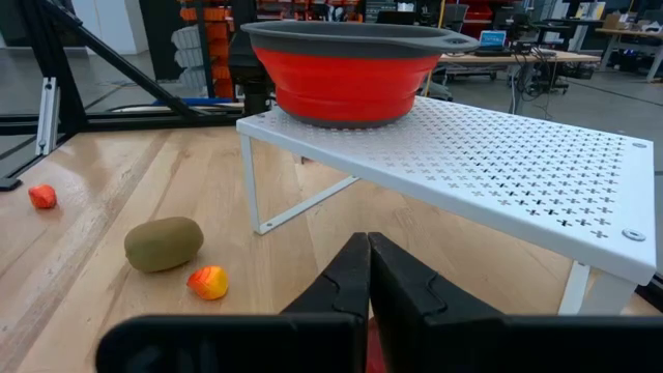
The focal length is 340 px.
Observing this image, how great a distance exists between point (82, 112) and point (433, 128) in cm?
69.5

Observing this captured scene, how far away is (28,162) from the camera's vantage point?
545mm

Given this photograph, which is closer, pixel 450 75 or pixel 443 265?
pixel 443 265

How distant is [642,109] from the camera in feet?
11.842

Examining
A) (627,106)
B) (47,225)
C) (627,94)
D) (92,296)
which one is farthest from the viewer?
(627,94)

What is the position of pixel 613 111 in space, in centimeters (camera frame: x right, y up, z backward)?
(296.4, 81.8, -351.3)

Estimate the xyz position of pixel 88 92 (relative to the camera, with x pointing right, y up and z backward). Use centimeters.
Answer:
(-258.8, 101.7, -351.9)

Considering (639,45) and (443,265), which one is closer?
(443,265)

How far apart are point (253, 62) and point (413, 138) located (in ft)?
1.551

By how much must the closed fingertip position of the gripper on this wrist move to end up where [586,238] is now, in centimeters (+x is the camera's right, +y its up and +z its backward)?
(11.7, -0.7, -5.8)

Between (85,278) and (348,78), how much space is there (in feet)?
1.023

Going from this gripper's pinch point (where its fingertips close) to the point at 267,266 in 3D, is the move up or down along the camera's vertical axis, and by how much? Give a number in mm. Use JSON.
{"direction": "down", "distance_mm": 61}

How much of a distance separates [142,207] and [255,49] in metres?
0.280

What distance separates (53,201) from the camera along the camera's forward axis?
42.8cm

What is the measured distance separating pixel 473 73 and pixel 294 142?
5.032 meters

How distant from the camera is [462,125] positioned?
0.319 m

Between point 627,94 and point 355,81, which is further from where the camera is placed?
point 627,94

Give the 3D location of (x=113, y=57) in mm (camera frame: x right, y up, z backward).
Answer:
(-407, 243, -617)

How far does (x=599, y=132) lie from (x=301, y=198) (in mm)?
336

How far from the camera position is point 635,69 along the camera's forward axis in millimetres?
4741

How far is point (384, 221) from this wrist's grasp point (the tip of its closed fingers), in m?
0.315

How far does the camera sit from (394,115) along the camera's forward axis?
0.965 feet

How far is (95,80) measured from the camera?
396.1cm

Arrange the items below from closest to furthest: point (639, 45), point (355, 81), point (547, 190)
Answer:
point (547, 190), point (355, 81), point (639, 45)

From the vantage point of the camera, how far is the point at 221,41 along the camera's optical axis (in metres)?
2.490

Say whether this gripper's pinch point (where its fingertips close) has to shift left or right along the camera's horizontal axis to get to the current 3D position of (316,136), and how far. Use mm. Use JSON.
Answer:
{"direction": "left", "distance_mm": 25}

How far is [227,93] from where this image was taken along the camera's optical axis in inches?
105.27
